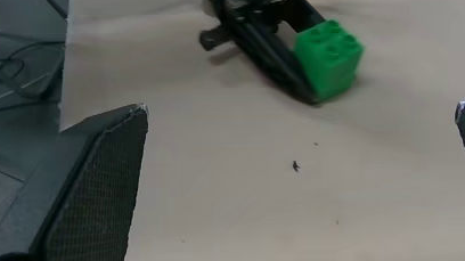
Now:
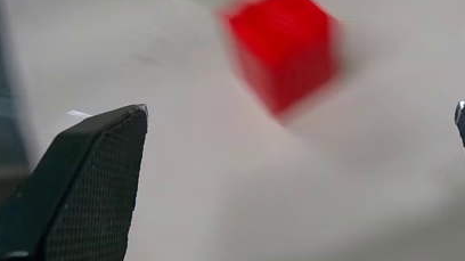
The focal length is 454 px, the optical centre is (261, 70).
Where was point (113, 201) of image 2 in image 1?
on the gripper
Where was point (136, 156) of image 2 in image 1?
on the gripper
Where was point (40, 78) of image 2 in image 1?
out of view
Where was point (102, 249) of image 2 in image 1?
on the gripper
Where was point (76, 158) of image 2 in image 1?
on the gripper
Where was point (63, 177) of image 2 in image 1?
on the gripper
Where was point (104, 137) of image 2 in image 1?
on the gripper
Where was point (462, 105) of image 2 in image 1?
on the gripper
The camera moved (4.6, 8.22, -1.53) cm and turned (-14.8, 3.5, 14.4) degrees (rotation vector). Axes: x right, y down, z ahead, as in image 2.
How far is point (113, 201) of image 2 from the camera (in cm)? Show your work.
Match in image 1: it moves with the camera, so can't triangulate
Depth ≈ 7.8 cm
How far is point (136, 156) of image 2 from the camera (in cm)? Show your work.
Match in image 1: it moves with the camera, so can't triangulate
Depth ≈ 9.3 cm
